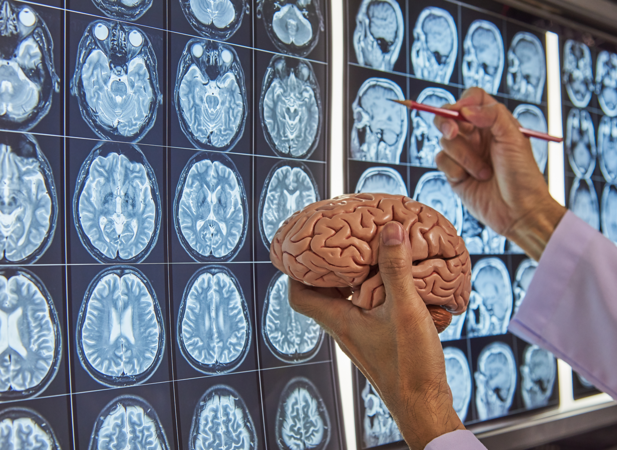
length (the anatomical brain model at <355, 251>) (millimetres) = 140
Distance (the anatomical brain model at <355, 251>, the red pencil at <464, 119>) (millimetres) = 228
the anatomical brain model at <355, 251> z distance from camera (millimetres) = 382
